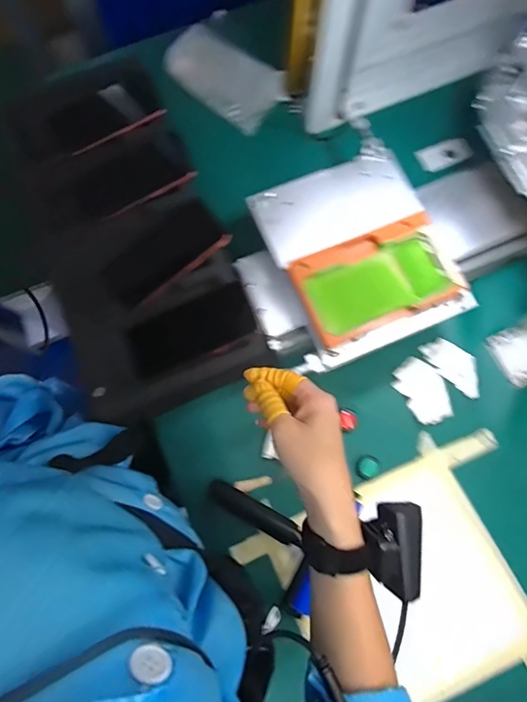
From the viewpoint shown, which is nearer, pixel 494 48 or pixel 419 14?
pixel 419 14

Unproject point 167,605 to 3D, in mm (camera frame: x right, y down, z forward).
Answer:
(-56, 148, 262)

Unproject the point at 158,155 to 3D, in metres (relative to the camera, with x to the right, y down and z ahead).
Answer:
(-0.144, -0.269, 0.616)

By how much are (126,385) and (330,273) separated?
0.274 m

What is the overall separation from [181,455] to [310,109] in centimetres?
53.3

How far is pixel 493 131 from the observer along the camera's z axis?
1.680 ft

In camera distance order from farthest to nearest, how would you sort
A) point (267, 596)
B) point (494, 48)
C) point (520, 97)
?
1. point (494, 48)
2. point (267, 596)
3. point (520, 97)

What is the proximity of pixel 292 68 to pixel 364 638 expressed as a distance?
601 mm

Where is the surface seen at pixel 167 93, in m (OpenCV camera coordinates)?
(-0.138, -0.373, 0.649)

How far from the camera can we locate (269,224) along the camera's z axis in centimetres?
56.8

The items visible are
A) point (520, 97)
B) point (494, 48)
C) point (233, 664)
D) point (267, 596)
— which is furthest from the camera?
point (494, 48)

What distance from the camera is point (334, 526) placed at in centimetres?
33.7

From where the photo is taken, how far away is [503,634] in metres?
0.555

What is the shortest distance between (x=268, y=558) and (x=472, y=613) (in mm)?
264

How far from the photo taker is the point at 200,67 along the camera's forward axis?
705 mm

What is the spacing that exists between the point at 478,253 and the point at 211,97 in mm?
466

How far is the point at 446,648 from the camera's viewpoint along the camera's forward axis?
0.558 metres

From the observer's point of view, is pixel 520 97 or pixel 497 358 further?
pixel 497 358

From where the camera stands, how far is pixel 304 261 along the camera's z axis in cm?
52.9

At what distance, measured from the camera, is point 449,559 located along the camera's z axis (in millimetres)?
586

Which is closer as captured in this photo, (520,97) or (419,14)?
(520,97)

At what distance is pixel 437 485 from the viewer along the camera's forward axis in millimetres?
602

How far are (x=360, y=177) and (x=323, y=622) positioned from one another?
0.495m
